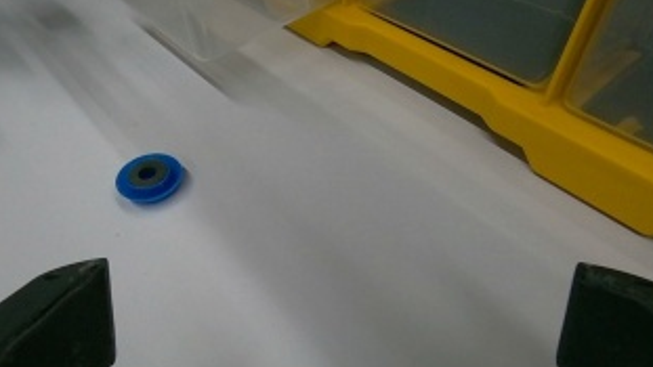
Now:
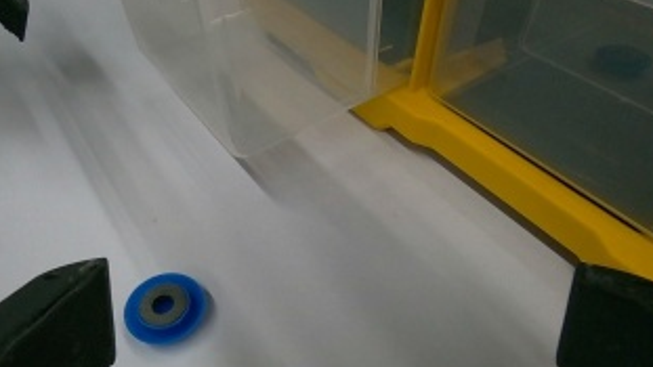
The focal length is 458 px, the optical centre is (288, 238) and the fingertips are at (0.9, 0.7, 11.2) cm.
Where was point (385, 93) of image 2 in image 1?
[322, 8]
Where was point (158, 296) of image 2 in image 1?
[143, 168]
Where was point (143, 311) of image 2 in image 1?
[131, 177]
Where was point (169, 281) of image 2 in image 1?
[151, 158]
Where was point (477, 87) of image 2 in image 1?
out of view
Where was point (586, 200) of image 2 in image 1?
[480, 67]
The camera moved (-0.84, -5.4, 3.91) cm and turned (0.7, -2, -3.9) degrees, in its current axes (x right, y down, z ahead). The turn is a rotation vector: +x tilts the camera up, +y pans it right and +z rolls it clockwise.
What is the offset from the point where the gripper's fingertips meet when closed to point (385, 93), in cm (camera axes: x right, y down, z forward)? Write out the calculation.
Same point in image 1: (322, 8)
Lens distortion: small
With the camera's turn undone = (322, 8) rotated by (-0.7, 2, 3.9) degrees = (353, 17)
Disparity in y = 17 - 93 = -76 px
Pixels from centre = 17 - 238 = -221 px
Depth = (focal length * move down - pixels from centre * move ahead) / disparity = (458 * (-5.4) - (-221) * 3.91) / (-76) = (-2473.2 - (-864.11)) / (-76) = -1609.09 / (-76) = 21.2 cm
Right of the camera = (x - centre x) * depth / focal length = (385 - 288) * 21.2 / 458 = 4.5 cm
Down from the camera = (y - centre y) * depth / focal length = (93 - 238) * 21.2 / 458 = -6.7 cm
Offset = (right, down, depth) - fingertips = (4.5, -6.7, 21.2) - (0.9, 0.7, 11.2) = (3.6, -7.4, 10.0) cm
Is that point where the fingertips would close? no
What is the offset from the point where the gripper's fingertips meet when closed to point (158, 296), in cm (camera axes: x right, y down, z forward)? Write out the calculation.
Same point in image 1: (143, 168)
Lens distortion: small
With the camera's turn undone = (143, 168) rotated by (-0.7, 2, 3.9) degrees = (165, 165)
Disparity in y = 165 - 296 = -131 px
Pixels from centre = 165 - 238 = -73 px
Depth = (focal length * move down - pixels from centre * move ahead) / disparity = (458 * (-5.4) - (-73) * 3.91) / (-131) = (-2473.2 - (-285.43)) / (-131) = -2187.77 / (-131) = 16.7 cm
Right of the camera = (x - centre x) * depth / focal length = (158 - 288) * 16.7 / 458 = -4.7 cm
Down from the camera = (y - centre y) * depth / focal length = (296 - 238) * 16.7 / 458 = 2.1 cm
Offset = (right, down, depth) - fingertips = (-4.7, 2.1, 16.7) - (0.9, 0.7, 11.2) = (-5.6, 1.4, 5.5) cm
Is that point where the fingertips would close? no
